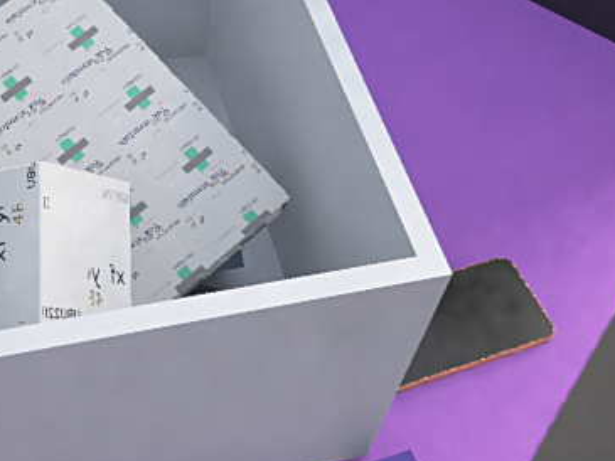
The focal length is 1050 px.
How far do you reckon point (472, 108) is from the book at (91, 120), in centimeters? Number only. 37.3
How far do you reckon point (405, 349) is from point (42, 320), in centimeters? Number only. 20.1
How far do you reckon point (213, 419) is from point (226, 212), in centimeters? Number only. 14.7
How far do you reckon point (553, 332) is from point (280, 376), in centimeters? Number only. 28.8
